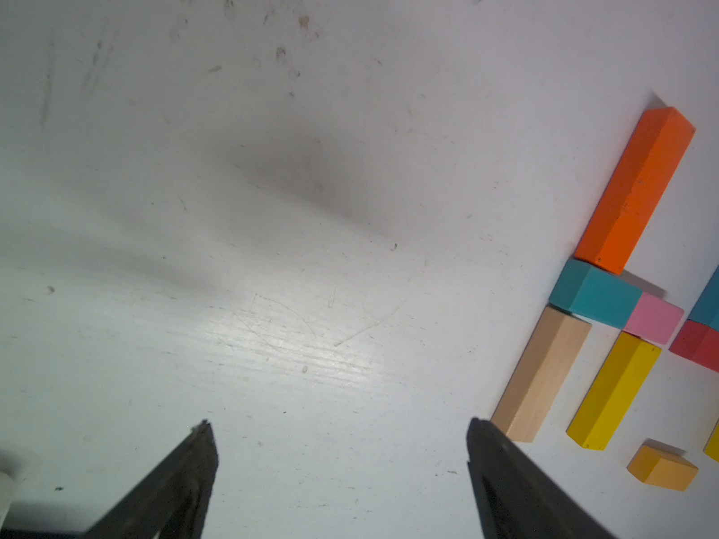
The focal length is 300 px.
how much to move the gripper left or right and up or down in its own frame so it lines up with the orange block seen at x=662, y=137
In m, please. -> 0.174 metres right, 0.072 metres up
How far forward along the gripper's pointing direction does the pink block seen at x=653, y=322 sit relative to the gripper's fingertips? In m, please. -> 0.111 metres
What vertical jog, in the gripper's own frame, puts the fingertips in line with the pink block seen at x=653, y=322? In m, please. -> 0.042 metres down
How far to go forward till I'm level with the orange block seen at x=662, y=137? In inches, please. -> 4.6 inches
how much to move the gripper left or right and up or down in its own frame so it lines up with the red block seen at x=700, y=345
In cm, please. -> 28.3 centimetres right, 7.4 centimetres down
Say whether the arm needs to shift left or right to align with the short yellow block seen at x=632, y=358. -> right
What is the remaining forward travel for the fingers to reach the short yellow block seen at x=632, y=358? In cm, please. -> 10.6 centimetres
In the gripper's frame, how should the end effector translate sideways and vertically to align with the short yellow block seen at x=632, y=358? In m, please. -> 0.208 metres right, 0.068 metres down
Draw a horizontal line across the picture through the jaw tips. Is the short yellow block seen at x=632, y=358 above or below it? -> above
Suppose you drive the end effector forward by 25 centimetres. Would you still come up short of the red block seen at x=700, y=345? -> no
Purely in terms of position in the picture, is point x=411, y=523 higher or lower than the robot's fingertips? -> lower
